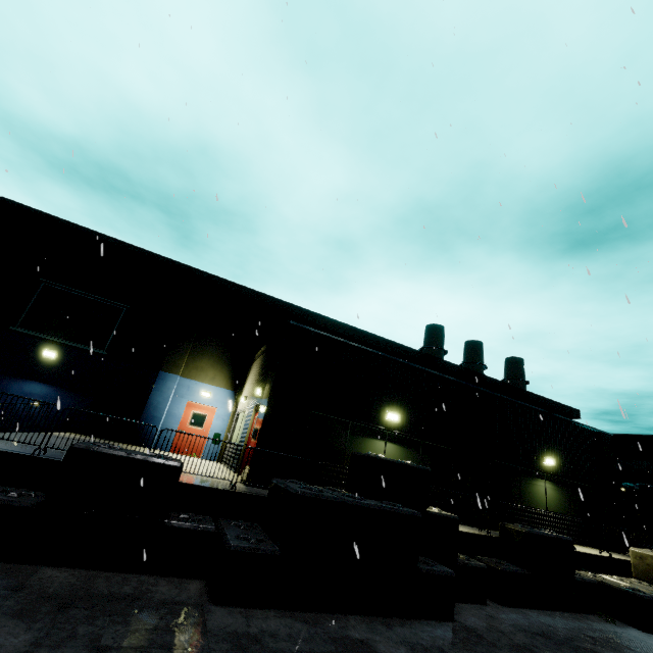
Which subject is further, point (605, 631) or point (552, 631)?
point (605, 631)

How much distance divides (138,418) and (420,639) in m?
14.7

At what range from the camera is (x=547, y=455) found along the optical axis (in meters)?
14.2

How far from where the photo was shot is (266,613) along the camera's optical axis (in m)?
5.30

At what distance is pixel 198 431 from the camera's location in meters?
16.4

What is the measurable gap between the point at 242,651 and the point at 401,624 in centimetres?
329

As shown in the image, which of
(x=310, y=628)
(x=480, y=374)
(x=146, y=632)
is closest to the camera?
(x=146, y=632)

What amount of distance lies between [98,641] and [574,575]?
483 inches

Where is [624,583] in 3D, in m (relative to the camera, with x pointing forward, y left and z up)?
(10.46, -9.56, -8.22)

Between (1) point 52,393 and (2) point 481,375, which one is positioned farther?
(2) point 481,375

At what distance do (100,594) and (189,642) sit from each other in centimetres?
171

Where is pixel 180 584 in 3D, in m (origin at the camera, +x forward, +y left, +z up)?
(5.67, 2.54, -4.48)

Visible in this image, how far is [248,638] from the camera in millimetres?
4512

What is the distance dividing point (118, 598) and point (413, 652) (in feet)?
14.9

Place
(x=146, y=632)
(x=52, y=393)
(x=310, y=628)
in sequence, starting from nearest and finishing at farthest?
(x=146, y=632) → (x=310, y=628) → (x=52, y=393)

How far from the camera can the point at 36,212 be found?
612 inches

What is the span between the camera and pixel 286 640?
4.66 meters

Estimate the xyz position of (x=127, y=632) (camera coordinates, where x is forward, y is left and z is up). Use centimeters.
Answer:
(408, 249, -382)

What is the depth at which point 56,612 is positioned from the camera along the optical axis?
416cm

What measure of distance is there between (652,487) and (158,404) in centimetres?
4013

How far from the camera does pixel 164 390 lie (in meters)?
16.0

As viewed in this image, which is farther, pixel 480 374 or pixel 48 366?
pixel 480 374

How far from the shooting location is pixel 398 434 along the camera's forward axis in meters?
11.7
